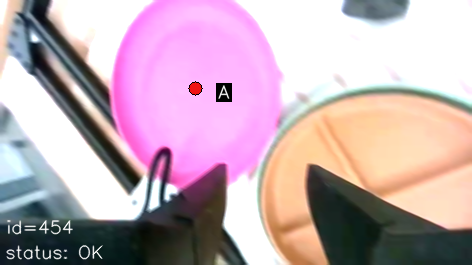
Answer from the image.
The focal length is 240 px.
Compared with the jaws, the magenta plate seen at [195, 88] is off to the left.
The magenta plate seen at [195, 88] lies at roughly twenty-four centimetres from the camera.
